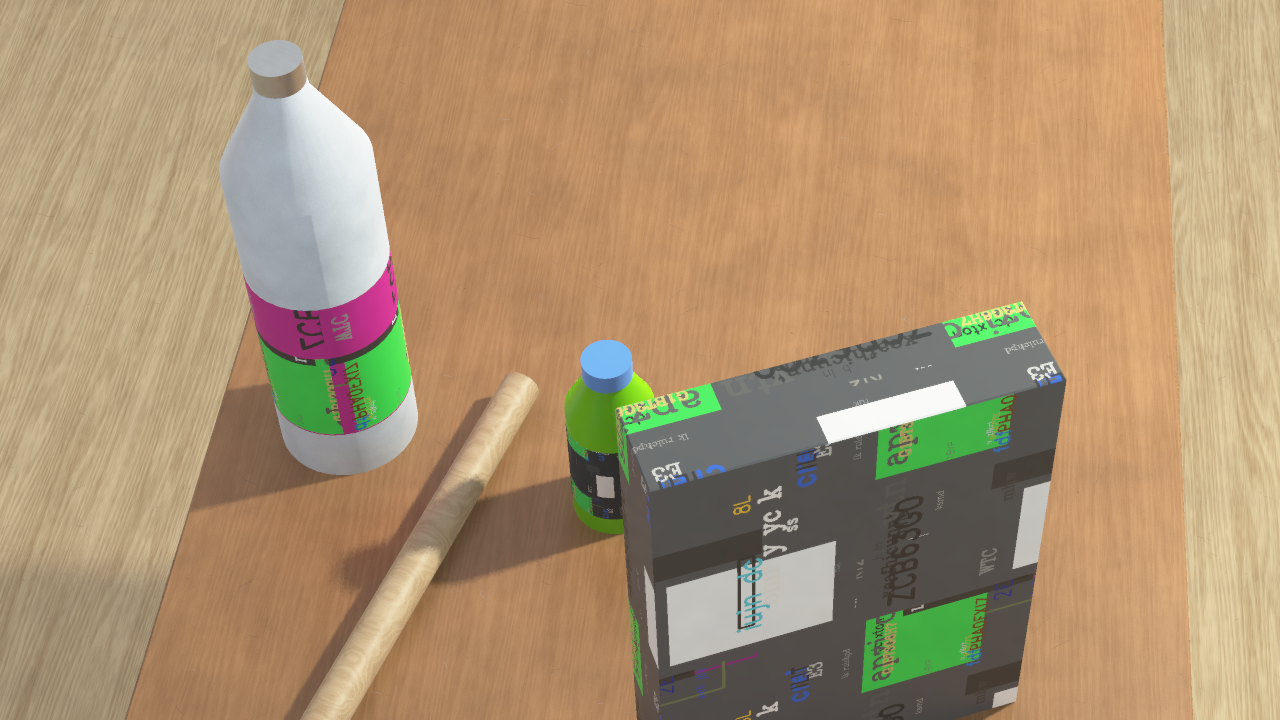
### Compared with pixel column 215, row 101, is the bottle at column 318, row 270 farther from the camera?
No.

### Please give distance of the bottle at column 318, row 270 from the box at column 843, row 528.
About 0.36 m apart.

### Could you estimate how far the box at column 843, row 528 is from the camera?
Maybe 1.16 m.

